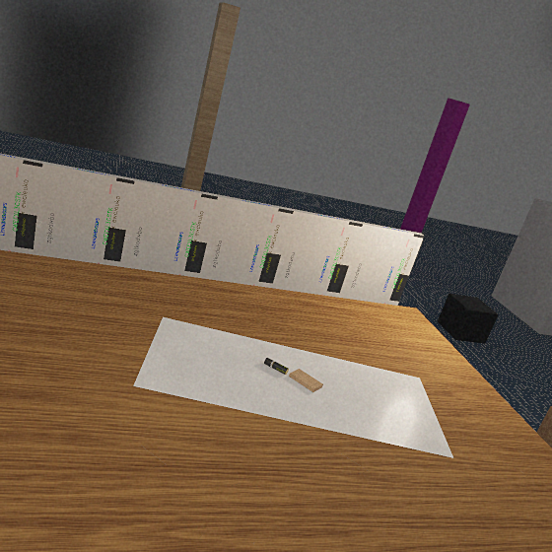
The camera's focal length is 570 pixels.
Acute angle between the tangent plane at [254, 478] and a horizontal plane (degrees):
0
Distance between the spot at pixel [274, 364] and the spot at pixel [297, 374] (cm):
4.9
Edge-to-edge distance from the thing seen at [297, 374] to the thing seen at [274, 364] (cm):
0.7
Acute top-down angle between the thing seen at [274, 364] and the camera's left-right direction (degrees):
28
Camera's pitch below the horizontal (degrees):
21
